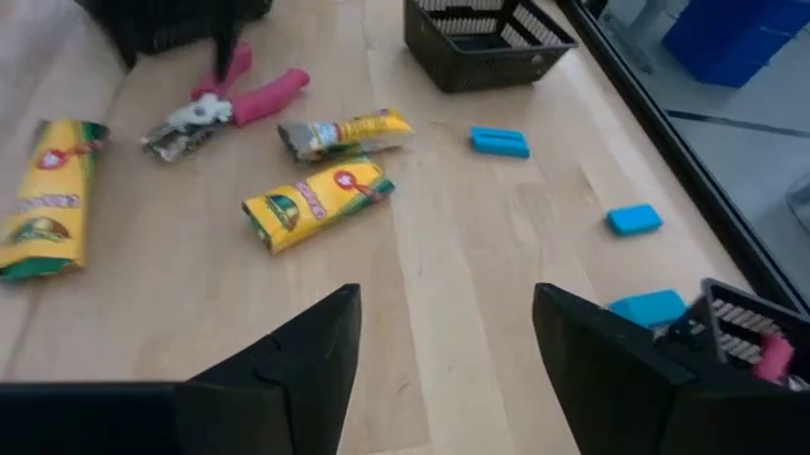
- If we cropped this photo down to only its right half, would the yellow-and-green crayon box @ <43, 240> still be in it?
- no
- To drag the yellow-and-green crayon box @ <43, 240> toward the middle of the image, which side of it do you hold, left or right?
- right
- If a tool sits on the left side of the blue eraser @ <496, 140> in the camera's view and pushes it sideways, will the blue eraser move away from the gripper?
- yes
